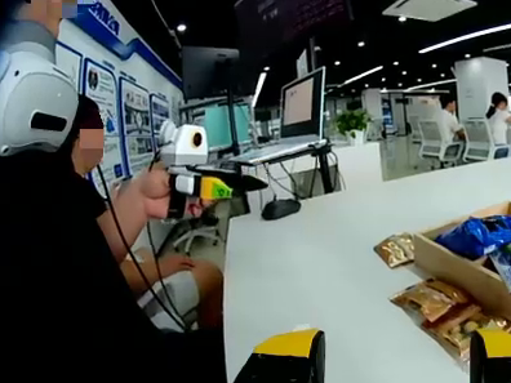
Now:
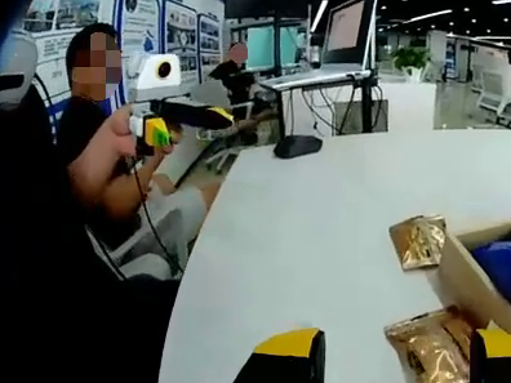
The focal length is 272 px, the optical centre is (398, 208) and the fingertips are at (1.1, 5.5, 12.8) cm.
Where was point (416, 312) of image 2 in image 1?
[406, 286]
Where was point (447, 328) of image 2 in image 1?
[430, 285]
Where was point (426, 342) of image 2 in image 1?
[418, 294]
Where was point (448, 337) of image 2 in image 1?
[432, 290]
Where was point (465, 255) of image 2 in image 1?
[429, 241]
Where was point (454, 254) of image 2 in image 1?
[422, 243]
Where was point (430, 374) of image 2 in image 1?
[425, 307]
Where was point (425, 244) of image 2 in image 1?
[401, 250]
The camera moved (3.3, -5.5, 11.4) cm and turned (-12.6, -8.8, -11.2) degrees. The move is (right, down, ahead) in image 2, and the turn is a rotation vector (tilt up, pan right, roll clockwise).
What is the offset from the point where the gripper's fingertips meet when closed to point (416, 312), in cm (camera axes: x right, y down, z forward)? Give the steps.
Same point in image 1: (406, 286)
Lens distortion: small
Without the rotation = (406, 286) rotated by (12.6, 8.8, 11.2) degrees = (438, 229)
Shift in y = 229 - 312 = -83 px
Pixels from centre = 229 - 208 = 21 px
Depth = (focal length * move down - pixels from centre * move ahead) / shift = (272 * (-5.5) - 21 * 11.4) / (-83) = (-1496 - 239.4) / (-83) = -1735.4 / (-83) = 20.9 cm
Right of the camera ≈ 1.5 cm
Down from the camera ≈ 8.5 cm
Offset = (right, down, depth) - fingertips = (1.5, 8.5, 20.9) - (1.1, 5.5, 12.8) = (0.4, 3.0, 8.1) cm
Between the fingers? no
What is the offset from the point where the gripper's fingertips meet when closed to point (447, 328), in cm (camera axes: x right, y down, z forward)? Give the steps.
Same point in image 1: (430, 285)
Lens distortion: large, but it has little effect on this depth
Without the rotation = (430, 285) rotated by (12.6, 8.8, 11.2) degrees = (461, 233)
Shift in y = 233 - 328 = -95 px
Pixels from centre = 233 - 208 = 25 px
Depth = (focal length * move down - pixels from centre * move ahead) / shift = (272 * (-5.5) - 25 * 11.4) / (-95) = (-1496 - 285) / (-95) = -1781 / (-95) = 18.7 cm
Right of the camera ≈ 3.7 cm
Down from the camera ≈ 9.0 cm
Offset = (right, down, depth) - fingertips = (3.7, 9.0, 18.7) - (1.1, 5.5, 12.8) = (2.6, 3.5, 5.9) cm
Between the fingers? no
